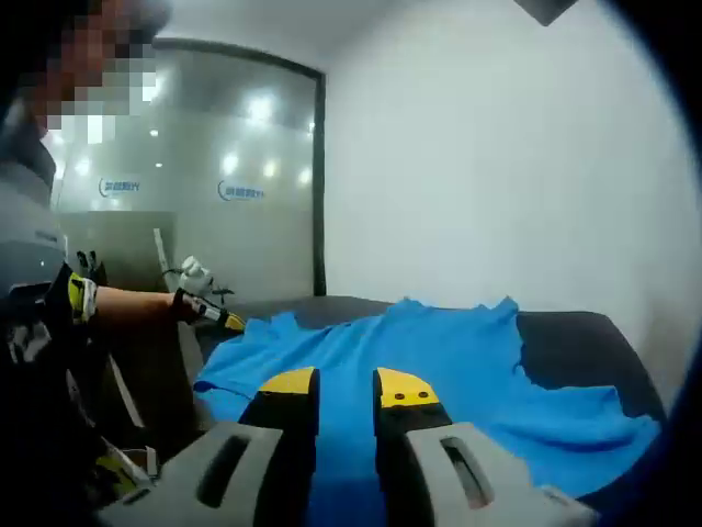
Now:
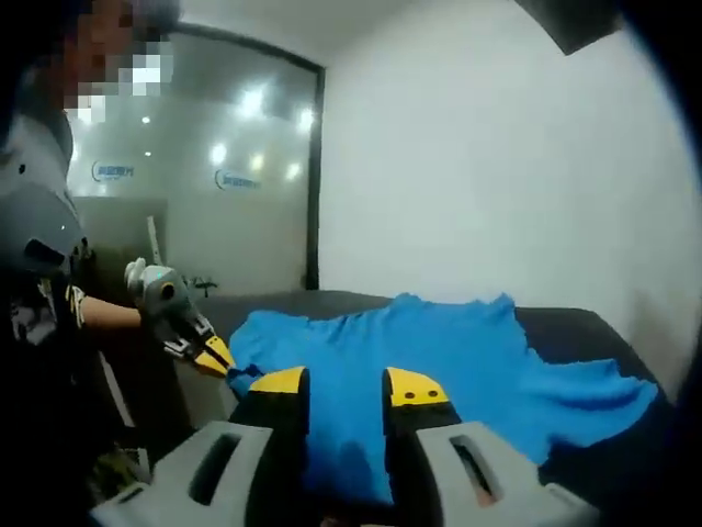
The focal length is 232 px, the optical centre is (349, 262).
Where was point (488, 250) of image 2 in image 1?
[492, 252]
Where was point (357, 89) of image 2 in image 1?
[356, 93]
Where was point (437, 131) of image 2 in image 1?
[435, 130]
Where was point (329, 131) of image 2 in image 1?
[331, 137]
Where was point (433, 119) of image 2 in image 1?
[431, 117]
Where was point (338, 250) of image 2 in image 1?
[344, 256]
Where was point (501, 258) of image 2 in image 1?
[506, 259]
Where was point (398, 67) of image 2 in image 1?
[395, 68]
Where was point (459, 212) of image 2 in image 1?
[460, 213]
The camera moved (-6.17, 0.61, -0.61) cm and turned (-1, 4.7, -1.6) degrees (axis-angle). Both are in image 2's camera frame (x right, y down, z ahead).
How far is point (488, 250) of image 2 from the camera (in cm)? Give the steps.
In image 1: (492, 252)
Lens distortion: too large to triangulate
Estimated depth ≈ 64.3 cm
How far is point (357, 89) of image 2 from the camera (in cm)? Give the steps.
In image 1: (356, 93)
Lens distortion: too large to triangulate
Estimated depth ≈ 104.4 cm
